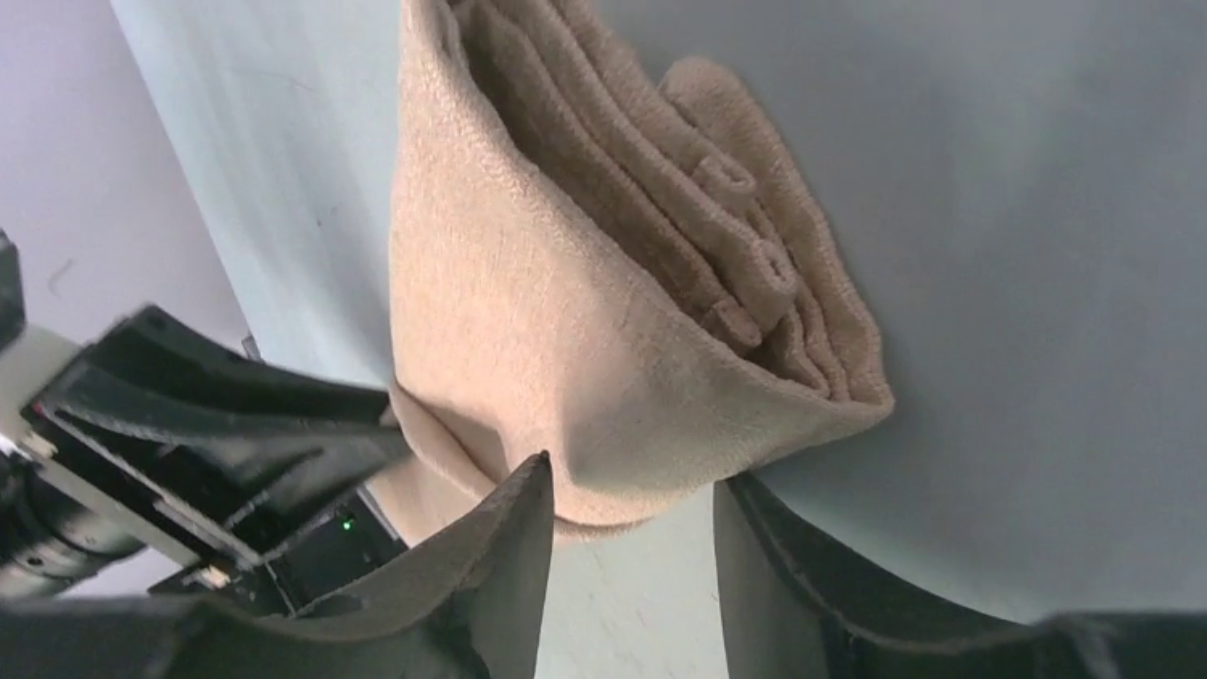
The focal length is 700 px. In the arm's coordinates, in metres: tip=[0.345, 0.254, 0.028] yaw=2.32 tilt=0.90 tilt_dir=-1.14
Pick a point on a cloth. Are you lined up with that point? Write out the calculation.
Cloth: pixel (636, 333)
Where the gripper would land if lowered straight down: (632, 465)
Error right in the picture ≈ 0.007 m
Error up in the picture ≈ 0.038 m
Picture right, in the arm's axes = (cos(yaw), sin(yaw)) = (cos(2.32), sin(2.32)) = (-0.681, 0.732)
Picture up, in the arm's axes = (-sin(yaw), cos(yaw)) = (-0.732, -0.681)
Move = error right × picture right + error up × picture up = 0.007 × (-0.681, 0.732) + 0.038 × (-0.732, -0.681) = (-0.033, -0.021) m
Goal = tip + move = (0.345, 0.254) + (-0.033, -0.021) = (0.312, 0.233) m
Distance to move = √((-0.033)² + (-0.021)²) = 0.039 m
Lined up (within 0.02 m)? 0.039 ≥ 0.02, so no
